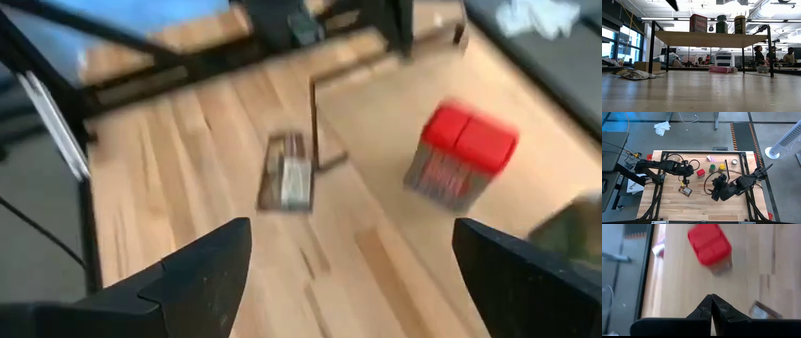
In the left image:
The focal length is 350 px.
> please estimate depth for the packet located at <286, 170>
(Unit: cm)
50.6 cm
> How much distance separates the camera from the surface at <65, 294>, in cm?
44.4 cm
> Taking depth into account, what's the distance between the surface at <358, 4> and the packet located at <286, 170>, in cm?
29.9 cm
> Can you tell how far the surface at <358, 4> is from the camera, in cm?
23.7 cm
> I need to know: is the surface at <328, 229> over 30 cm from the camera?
yes
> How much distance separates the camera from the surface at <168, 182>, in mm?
521 mm
